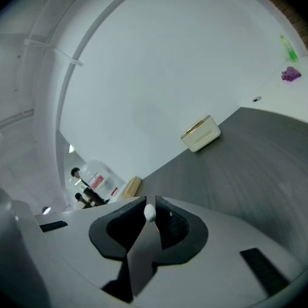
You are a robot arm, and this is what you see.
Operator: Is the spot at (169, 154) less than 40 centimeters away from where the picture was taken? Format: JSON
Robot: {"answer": false}
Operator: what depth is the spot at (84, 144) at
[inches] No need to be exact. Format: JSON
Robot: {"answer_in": 33}
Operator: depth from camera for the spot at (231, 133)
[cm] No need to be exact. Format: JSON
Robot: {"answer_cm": 35}
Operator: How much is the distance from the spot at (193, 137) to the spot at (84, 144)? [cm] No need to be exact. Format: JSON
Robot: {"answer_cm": 105}
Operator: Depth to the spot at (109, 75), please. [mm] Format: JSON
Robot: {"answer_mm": 483}
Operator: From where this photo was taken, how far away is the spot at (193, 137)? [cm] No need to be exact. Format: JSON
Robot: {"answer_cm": 45}
